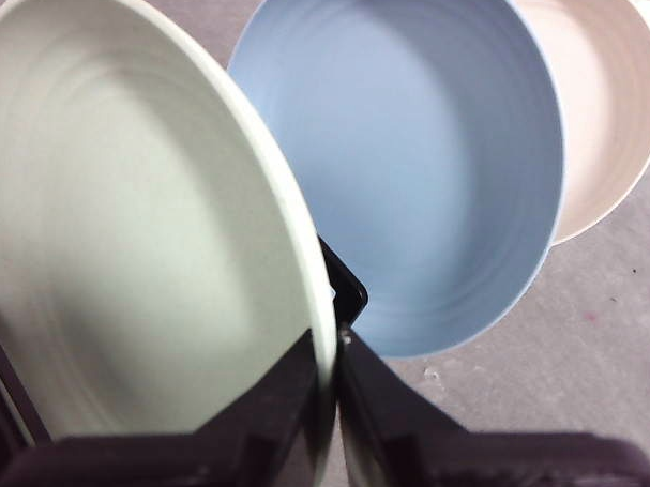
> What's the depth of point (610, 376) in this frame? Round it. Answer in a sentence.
In camera coordinates, point (610, 376) has a depth of 0.36m.
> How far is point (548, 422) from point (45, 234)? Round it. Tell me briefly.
Straight-line distance, point (548, 422) to point (45, 234): 0.31m.
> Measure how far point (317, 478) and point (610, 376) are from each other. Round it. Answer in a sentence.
The direct distance between point (317, 478) and point (610, 376) works out to 0.33m.
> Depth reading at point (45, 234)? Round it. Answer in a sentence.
The camera is separated from point (45, 234) by 0.20m.
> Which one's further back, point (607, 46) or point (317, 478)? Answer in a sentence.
Comparing point (607, 46) with point (317, 478), the object at greater depth is point (607, 46).
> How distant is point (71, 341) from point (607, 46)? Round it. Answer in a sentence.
The distance of point (607, 46) from point (71, 341) is about 0.36m.
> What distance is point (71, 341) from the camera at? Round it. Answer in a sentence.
Point (71, 341) is at a depth of 0.20m.
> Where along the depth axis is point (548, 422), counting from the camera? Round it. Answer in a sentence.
The distance from the camera to point (548, 422) is 0.32m.
